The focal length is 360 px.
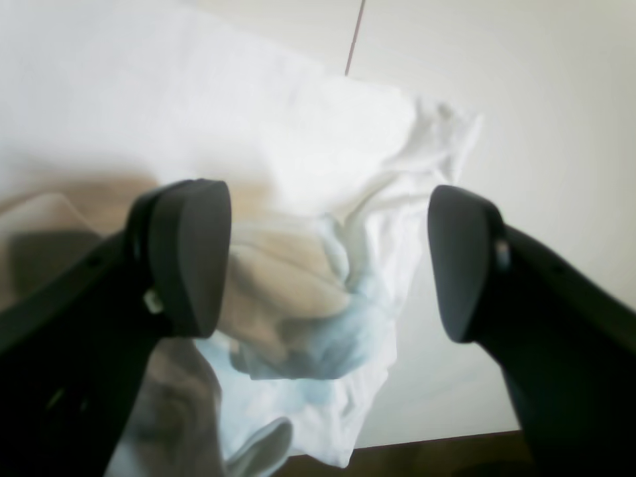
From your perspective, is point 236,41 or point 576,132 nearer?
point 236,41

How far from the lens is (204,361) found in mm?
145

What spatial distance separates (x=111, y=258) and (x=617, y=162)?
37.6 centimetres

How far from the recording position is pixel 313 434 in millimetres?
175

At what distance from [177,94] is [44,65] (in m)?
0.048

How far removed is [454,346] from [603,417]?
0.712ft

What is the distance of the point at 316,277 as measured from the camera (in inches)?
7.37

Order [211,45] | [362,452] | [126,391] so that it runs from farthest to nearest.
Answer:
[362,452], [211,45], [126,391]

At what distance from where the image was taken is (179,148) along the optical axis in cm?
16.6

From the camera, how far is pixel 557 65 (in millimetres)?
250

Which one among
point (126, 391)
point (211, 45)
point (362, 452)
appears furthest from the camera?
point (362, 452)

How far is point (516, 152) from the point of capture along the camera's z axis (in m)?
0.249

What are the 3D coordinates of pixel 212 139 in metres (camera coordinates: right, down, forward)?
(-0.049, -0.046, 0.171)

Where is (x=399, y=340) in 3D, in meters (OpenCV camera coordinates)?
(0.054, 0.068, 0.239)

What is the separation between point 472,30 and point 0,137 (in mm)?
245

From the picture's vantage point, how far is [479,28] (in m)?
0.219

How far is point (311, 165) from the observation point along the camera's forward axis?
19.1 cm

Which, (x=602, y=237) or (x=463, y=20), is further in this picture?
(x=602, y=237)

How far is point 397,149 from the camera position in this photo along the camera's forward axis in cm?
20.9

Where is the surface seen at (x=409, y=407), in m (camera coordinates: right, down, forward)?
(0.064, 0.117, 0.250)

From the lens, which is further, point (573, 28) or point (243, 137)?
point (573, 28)

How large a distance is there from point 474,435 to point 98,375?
0.950 feet

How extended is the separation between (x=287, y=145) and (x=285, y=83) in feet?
0.097
